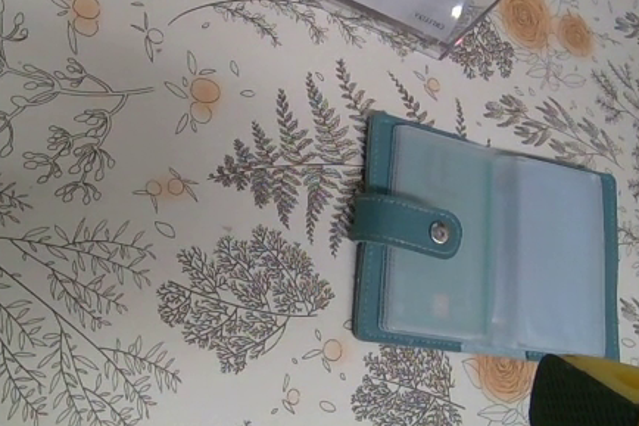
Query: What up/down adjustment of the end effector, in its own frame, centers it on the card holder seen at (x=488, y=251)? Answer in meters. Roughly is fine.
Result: 0.08 meters down
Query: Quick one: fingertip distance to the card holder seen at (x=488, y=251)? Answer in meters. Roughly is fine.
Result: 0.21 meters
